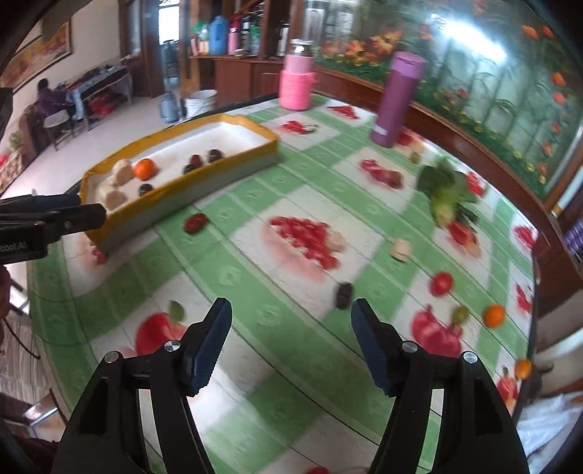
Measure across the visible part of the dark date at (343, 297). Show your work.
Physical size ≈ 2.8 cm
Endpoints: (342, 310), (345, 281)
Apparent size = sqrt((345 - 342)^2 + (310 - 281)^2) = 29 px
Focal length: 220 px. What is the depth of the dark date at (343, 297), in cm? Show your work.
Depth = focal length * physical size / apparent size = 220 * 2.8 / 29 = 21.2 cm
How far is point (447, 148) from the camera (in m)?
0.871
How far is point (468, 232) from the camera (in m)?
0.306
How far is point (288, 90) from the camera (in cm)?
43.9
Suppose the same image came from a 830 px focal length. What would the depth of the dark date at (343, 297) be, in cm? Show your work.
Depth = focal length * physical size / apparent size = 830 * 2.8 / 29 = 80.1 cm
